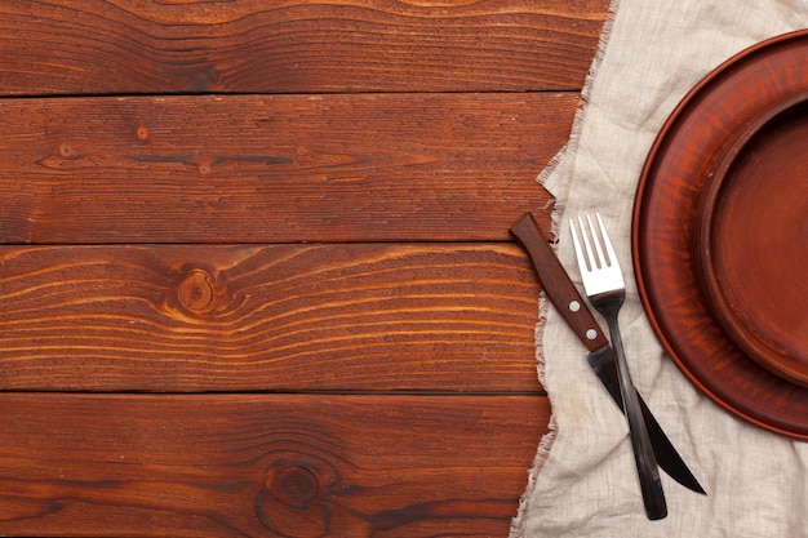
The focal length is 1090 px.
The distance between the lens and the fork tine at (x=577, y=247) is 70.3 cm.
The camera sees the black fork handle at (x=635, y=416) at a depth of 70.0 cm.
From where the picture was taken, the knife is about 70.3 cm away.
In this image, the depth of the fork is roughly 70.0 cm.
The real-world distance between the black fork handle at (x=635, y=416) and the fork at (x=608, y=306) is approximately 7.2 cm.
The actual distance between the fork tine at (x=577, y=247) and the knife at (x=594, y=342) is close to 6.2 cm.
